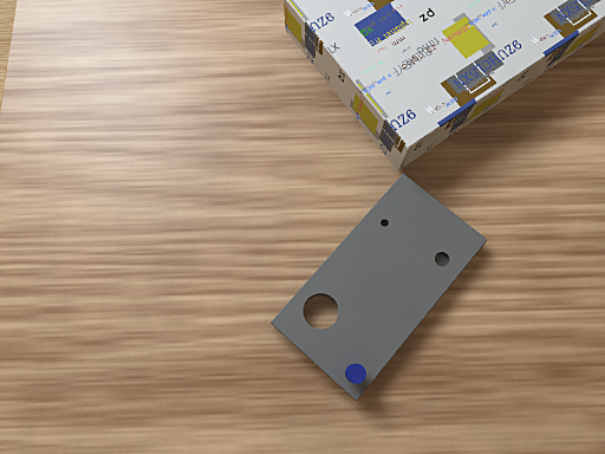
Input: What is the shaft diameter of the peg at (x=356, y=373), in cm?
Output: 1.0 cm.
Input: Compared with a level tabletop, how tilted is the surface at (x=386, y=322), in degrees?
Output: 0 degrees.
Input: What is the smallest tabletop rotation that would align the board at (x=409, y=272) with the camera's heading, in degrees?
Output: 43 degrees.
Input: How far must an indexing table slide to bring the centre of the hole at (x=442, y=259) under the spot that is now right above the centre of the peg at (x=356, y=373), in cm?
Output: 8.4 cm.
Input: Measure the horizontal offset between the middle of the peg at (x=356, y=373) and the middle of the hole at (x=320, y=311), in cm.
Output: 3.9 cm.
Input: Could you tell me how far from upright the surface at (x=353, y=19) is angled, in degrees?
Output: 90 degrees.
